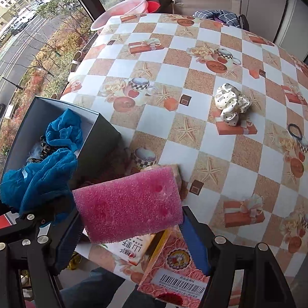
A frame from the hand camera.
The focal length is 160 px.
The breadth of the pink sponge at x=130, y=201 is about 41 mm.
